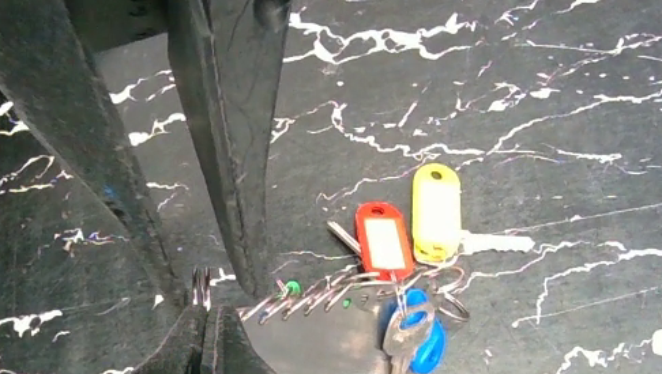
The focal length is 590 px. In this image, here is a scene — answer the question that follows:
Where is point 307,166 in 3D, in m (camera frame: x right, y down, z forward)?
(-0.013, -0.010, 0.311)

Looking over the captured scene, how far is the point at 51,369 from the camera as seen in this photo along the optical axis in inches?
10.50

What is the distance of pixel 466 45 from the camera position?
0.339m

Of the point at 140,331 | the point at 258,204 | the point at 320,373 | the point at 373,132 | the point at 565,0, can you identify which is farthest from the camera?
the point at 565,0

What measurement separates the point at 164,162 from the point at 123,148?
0.207m

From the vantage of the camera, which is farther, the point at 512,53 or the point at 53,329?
the point at 512,53

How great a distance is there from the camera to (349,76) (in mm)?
335

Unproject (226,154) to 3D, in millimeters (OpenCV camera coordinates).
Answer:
(-23, -7, 127)

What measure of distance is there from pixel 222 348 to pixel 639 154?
26.1 centimetres

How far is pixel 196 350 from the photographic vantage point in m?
0.104

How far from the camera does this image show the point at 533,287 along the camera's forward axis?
0.276 metres

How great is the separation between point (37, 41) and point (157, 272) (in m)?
0.063

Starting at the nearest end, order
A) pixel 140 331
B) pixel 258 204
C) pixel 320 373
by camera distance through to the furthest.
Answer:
pixel 258 204 → pixel 320 373 → pixel 140 331

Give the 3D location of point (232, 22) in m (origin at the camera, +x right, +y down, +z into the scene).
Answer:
(-0.019, -0.030, 0.111)

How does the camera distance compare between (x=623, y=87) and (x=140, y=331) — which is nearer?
(x=140, y=331)

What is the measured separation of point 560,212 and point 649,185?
41 millimetres

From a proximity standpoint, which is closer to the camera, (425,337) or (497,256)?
(425,337)

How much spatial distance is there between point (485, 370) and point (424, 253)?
0.189ft

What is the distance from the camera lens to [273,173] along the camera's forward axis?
31.0cm

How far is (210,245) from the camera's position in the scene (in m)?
0.293

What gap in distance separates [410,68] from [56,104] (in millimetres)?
253

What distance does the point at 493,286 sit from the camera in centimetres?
27.7

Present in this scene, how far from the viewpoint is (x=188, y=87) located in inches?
5.16
